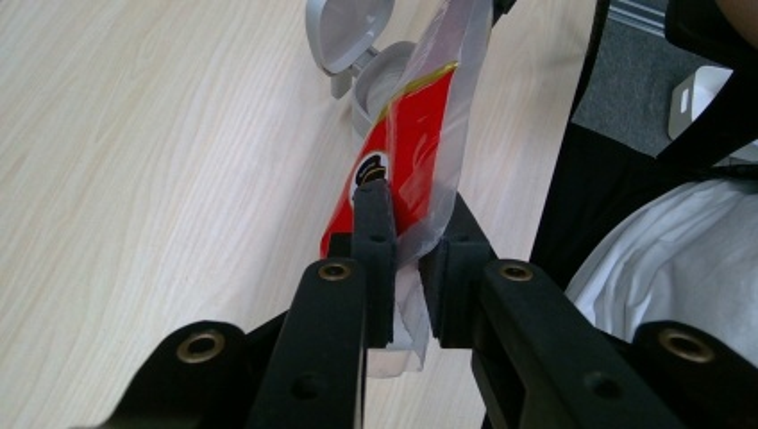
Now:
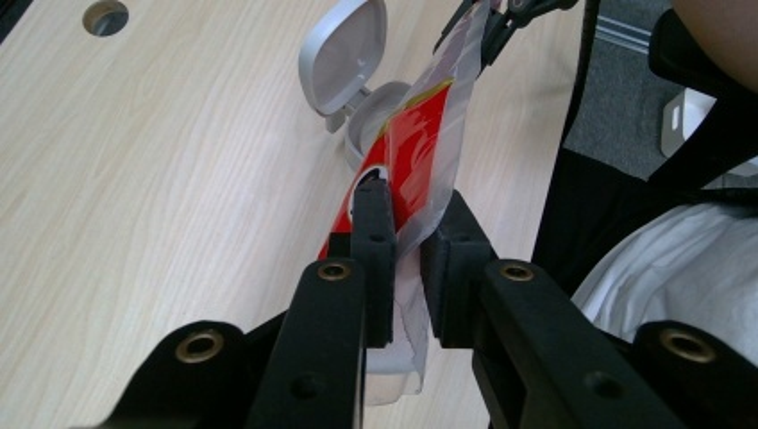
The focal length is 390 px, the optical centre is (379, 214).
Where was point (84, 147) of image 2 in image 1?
[85, 110]
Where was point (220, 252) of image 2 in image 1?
[223, 219]
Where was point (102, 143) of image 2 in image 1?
[103, 107]
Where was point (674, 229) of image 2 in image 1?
[683, 204]
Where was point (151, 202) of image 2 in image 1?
[152, 167]
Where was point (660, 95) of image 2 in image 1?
[669, 78]
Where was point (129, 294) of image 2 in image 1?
[131, 258]
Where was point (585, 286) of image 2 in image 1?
[590, 261]
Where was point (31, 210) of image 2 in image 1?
[31, 173]
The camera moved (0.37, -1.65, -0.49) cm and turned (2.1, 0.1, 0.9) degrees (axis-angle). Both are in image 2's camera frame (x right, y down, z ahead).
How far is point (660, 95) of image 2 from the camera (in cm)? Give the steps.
Match in image 1: (669, 78)
Lens distortion: small
Corrected for the turn = (669, 78) rotated by (-2.1, -0.1, -0.9) degrees = (662, 90)
Parallax in y = 90 − 95 = -5 px, too small to triangulate
Estimated depth ≈ 112.6 cm
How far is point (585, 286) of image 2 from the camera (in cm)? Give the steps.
Match in image 1: (590, 261)
Lens distortion: small
Corrected for the turn = (590, 261) rotated by (-2.1, -0.1, -0.9) degrees = (591, 272)
Parallax in y = 272 − 286 = -14 px
Pixels from centre = 272 − 214 = 58 px
Depth = (focal length × move down − pixels from centre × move ahead) ÷ parallax = (390 × (-1.65) − 58 × (-0.49)) ÷ (-14) = (-643.5 − (-28.42)) ÷ (-14) = -615.08 ÷ (-14) = 43.9 cm
